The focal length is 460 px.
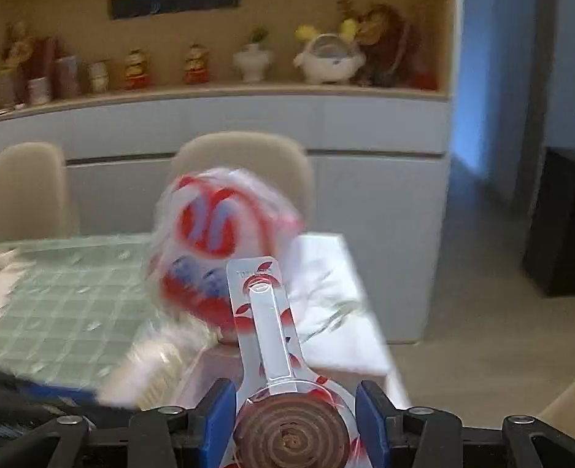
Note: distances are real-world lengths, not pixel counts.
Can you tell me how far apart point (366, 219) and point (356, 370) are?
1.15 m

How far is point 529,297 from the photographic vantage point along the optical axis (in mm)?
2056

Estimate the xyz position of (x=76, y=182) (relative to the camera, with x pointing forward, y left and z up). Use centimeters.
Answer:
(147.5, 73.5, 19.2)

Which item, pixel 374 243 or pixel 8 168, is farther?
pixel 374 243

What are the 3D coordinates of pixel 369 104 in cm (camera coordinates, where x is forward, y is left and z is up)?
(140.0, -25.8, 41.6)

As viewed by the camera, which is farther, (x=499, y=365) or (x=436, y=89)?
(x=499, y=365)

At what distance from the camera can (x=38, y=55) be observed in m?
1.50

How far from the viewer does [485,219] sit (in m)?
2.90

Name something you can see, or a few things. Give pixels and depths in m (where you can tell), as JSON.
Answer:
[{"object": "rabbit bag", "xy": [221, 260]}, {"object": "lollipop", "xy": [293, 441], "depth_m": 0.120}, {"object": "tablecloth", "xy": [67, 309], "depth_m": 0.638}, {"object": "box", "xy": [202, 376]}]

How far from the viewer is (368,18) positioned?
1.49 m

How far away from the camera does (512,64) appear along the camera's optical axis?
8.929 feet

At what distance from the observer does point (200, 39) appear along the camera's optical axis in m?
1.56

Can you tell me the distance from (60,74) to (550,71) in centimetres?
279.0

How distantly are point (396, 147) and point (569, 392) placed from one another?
1.03 meters

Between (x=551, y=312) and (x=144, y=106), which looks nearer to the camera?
(x=144, y=106)

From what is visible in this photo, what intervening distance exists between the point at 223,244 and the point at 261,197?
0.229 ft

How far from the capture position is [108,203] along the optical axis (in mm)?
1503

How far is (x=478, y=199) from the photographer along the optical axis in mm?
3219
